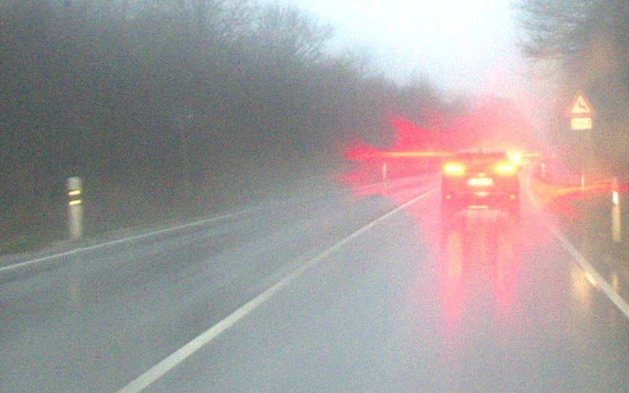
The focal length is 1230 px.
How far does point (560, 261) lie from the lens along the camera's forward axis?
3490 cm

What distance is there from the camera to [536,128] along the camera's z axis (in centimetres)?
3504

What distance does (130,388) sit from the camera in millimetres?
8008

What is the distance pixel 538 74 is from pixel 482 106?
185cm

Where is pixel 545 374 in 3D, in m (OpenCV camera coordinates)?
(6.58, 4.86, 34.78)

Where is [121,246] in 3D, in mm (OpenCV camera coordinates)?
(-3344, 830, 22236)

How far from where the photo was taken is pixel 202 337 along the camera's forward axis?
32.9 feet

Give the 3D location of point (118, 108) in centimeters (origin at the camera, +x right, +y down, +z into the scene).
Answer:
(-729, -318, 4754)

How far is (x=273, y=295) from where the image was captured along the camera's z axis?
517 inches

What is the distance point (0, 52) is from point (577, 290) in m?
16.7

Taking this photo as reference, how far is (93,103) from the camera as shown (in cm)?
4741

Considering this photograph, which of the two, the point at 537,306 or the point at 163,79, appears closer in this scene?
the point at 537,306

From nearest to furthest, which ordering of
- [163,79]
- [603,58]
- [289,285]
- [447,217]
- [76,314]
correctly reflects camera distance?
[289,285] → [76,314] → [447,217] → [603,58] → [163,79]

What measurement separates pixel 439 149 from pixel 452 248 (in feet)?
6.67

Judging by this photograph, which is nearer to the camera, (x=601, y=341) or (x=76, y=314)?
(x=76, y=314)

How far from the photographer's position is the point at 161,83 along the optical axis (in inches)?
1831

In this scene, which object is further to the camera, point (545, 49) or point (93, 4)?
point (93, 4)

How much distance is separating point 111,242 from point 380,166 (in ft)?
163

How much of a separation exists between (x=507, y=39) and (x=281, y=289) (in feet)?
74.9

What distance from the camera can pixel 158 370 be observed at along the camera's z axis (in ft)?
28.4

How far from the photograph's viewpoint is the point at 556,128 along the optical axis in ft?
114

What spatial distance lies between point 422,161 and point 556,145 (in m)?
10.0

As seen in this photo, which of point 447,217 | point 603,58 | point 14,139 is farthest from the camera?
point 14,139
